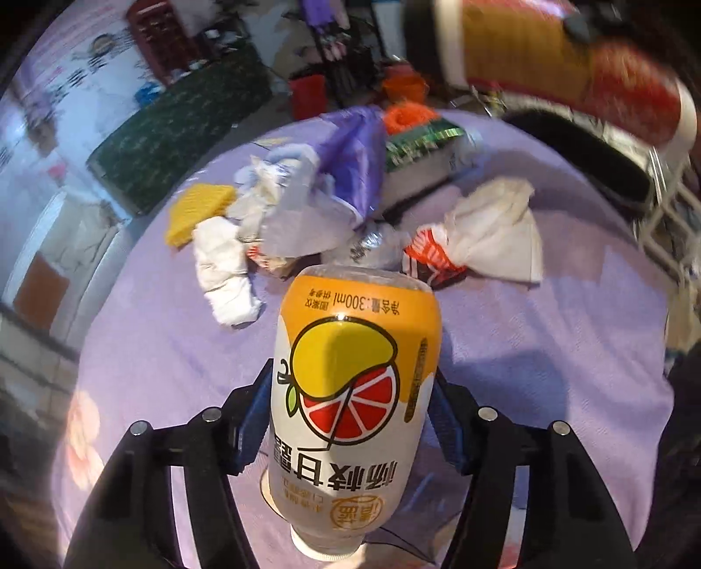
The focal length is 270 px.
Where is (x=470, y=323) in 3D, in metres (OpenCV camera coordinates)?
(0.069, 0.017, 0.146)

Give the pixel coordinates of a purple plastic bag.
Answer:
(350, 174)

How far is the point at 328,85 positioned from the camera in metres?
1.237

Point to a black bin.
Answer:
(583, 153)

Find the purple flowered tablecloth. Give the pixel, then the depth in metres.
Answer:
(547, 350), 0.126 metres

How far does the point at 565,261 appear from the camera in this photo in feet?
0.487

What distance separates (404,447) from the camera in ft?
0.267

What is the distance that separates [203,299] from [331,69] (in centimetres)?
172.8

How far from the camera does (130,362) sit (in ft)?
0.611

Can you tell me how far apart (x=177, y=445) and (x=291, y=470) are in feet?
0.134

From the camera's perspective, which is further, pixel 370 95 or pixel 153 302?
pixel 370 95

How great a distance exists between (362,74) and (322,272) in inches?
87.22

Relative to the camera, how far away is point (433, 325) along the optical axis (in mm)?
84

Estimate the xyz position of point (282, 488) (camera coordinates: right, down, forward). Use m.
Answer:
(-0.027, 0.075, 0.082)

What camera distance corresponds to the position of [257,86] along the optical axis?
2.015 metres

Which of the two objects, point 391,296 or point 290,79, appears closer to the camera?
point 391,296

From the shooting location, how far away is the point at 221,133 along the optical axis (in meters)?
1.932

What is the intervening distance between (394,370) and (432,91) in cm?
235.2

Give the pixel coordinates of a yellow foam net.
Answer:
(197, 210)

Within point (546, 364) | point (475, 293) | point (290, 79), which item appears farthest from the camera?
point (290, 79)

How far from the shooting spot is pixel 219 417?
7.2 cm
